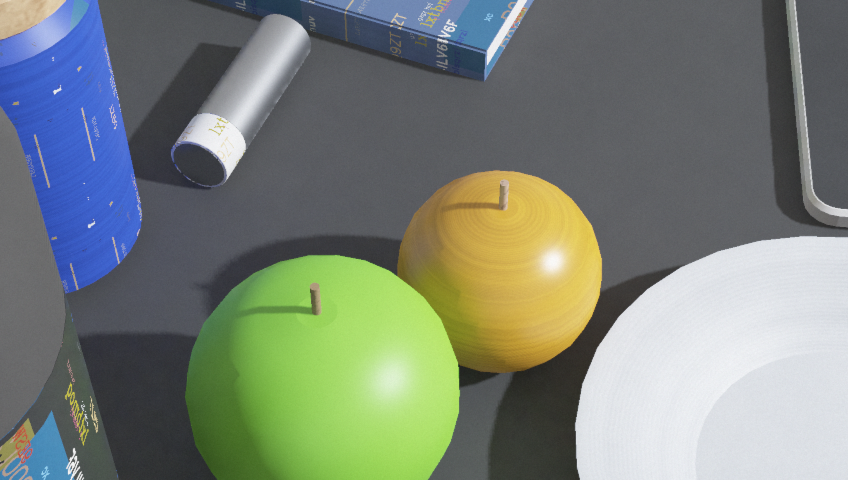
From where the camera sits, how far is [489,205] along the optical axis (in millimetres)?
420

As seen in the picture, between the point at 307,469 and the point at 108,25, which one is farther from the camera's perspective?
the point at 108,25

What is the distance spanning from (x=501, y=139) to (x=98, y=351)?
0.519 ft

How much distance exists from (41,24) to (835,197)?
0.852 ft

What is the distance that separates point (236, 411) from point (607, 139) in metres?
0.199

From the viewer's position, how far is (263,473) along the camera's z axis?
0.374 m

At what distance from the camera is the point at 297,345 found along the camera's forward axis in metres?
0.372

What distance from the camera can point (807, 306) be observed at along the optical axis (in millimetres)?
454

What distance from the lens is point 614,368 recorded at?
0.431m

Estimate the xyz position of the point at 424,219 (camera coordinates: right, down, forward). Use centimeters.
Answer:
(0.0, -0.6, 42.7)

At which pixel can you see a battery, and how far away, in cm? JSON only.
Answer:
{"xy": [241, 101], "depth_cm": 50.1}

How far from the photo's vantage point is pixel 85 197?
44.1 cm

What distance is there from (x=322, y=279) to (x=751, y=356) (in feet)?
0.466

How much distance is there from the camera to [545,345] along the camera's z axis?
0.422m

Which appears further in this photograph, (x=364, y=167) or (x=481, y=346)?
(x=364, y=167)

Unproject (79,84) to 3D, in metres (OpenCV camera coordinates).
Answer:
(-0.097, -0.044, 0.414)

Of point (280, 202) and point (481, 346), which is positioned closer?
point (481, 346)

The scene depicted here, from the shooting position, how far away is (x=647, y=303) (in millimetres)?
445
